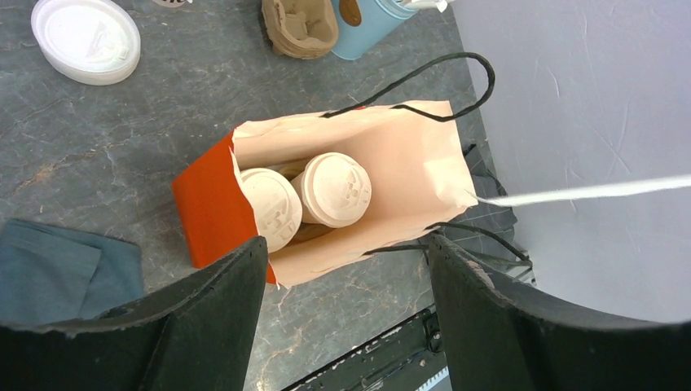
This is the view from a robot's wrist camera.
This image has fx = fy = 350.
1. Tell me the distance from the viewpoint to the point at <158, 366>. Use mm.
65 millimetres
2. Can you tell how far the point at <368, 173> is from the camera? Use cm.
44.9 centimetres
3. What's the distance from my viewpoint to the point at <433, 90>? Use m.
0.770 metres
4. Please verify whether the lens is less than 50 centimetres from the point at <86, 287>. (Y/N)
Y
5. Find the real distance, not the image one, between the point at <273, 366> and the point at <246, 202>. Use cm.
34.1 centimetres
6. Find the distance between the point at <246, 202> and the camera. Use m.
0.222 metres
